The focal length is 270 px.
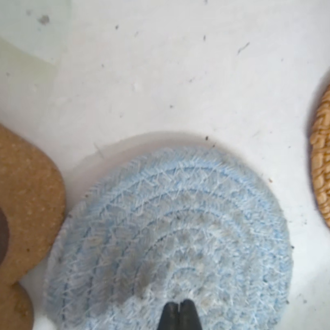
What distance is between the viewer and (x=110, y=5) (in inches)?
4.19

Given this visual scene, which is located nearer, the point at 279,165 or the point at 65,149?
the point at 65,149

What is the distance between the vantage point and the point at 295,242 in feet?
0.45

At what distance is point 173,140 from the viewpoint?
11.6 centimetres

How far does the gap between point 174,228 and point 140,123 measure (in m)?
0.04

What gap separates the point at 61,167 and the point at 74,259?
32 mm

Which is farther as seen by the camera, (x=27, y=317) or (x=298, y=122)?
(x=298, y=122)

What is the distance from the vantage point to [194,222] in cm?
11.4

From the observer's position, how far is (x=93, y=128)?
0.352 ft

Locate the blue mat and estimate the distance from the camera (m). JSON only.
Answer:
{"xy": [170, 249], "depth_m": 0.111}

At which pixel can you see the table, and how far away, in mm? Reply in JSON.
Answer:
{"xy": [180, 54], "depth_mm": 115}

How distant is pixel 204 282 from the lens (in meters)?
0.12

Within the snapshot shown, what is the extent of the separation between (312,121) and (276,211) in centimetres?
4.8

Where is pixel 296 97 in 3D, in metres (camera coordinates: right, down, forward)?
(0.066, -0.032, 0.132)

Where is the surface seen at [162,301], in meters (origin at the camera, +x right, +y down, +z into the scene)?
(-0.001, 0.051, 0.111)

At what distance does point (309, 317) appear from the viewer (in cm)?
14.2

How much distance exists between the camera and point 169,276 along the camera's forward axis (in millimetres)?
112

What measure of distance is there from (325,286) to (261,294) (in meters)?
0.05
